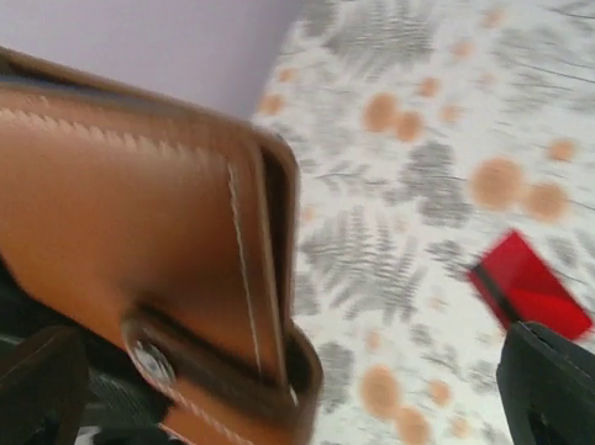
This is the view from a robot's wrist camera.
Query: Please identify which of the red card at (522, 292) and the wallet at (130, 190) is closest to the gripper fingertips.
A) the wallet B) the red card
Result: A
